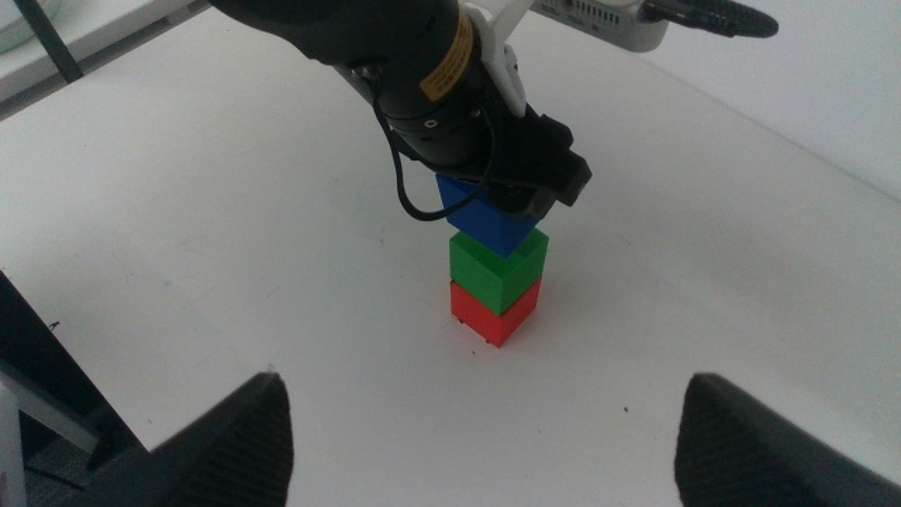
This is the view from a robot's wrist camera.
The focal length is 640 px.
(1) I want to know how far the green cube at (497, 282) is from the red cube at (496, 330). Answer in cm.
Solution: 7.1
